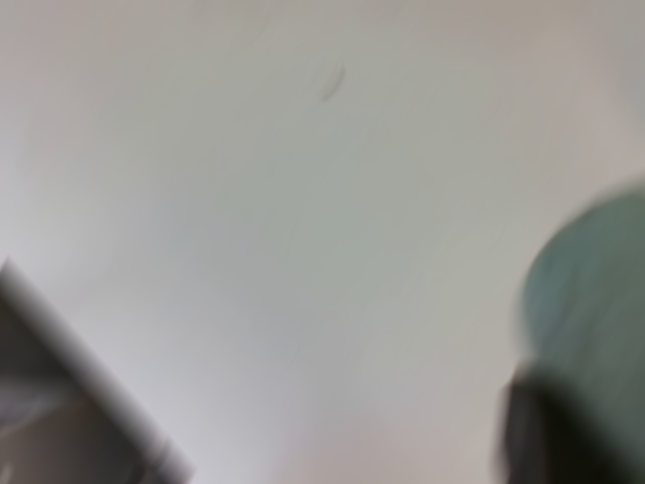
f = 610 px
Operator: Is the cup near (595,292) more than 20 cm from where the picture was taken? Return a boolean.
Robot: false
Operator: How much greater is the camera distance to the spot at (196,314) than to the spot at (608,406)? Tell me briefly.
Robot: About 23.0 cm.
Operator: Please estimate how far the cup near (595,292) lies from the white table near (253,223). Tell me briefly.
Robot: Roughly 23.7 cm.
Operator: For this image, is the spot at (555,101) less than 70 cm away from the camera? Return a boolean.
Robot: true
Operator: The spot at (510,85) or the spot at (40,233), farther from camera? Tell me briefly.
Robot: The spot at (40,233) is deeper.
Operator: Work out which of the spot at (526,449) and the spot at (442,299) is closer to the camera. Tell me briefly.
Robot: It's the spot at (526,449).
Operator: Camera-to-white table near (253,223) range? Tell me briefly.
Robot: Around 32.1 cm.
